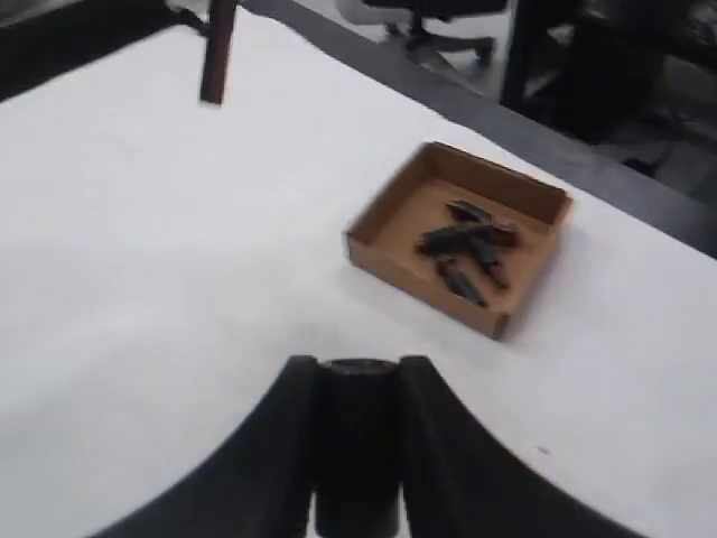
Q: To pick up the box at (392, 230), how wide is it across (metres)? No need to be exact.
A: 0.16 metres
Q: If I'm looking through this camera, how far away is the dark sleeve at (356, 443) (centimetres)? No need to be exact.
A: 10 centimetres
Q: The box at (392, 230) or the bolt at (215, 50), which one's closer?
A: The bolt
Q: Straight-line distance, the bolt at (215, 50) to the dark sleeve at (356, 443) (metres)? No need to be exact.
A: 0.21 metres
